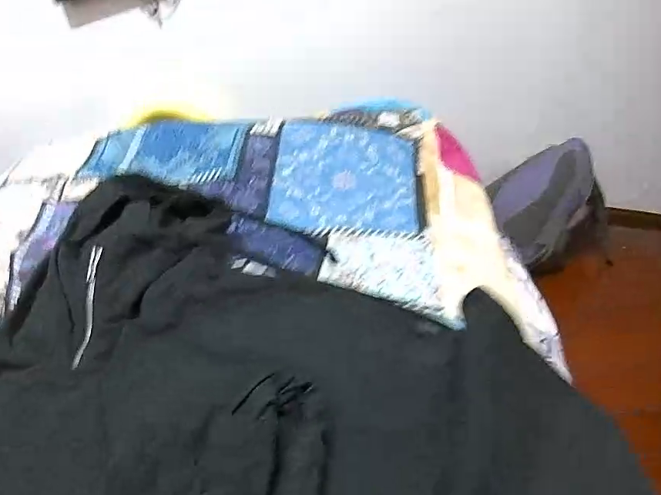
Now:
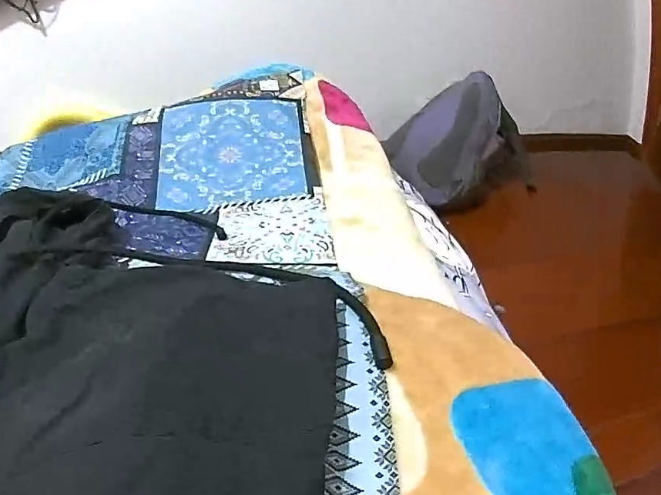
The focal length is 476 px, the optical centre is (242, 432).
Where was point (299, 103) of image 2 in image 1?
[415, 143]
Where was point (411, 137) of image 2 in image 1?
[502, 194]
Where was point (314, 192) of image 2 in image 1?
[424, 232]
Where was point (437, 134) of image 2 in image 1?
[529, 195]
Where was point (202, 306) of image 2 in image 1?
[340, 326]
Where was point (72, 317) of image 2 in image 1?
[197, 309]
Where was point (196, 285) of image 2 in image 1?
[334, 303]
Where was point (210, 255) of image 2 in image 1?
[322, 276]
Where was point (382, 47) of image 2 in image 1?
[487, 99]
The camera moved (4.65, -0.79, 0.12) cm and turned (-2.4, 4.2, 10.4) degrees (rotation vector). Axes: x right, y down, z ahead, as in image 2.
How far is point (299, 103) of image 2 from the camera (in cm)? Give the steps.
In image 1: (415, 143)
Lens distortion: too large to triangulate
Depth ≈ 55.1 cm
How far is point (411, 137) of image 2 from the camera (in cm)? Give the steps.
In image 1: (502, 194)
Lens distortion: too large to triangulate
Depth ≈ 107.2 cm
